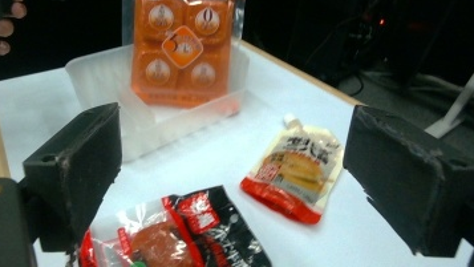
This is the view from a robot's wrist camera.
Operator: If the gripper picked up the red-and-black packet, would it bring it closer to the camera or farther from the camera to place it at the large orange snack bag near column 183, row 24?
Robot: farther
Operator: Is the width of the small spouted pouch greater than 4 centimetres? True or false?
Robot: true
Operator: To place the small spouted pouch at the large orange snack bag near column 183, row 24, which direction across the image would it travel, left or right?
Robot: left
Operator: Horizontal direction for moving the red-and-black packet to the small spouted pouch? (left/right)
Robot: right
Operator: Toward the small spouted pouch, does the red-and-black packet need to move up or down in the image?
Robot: up
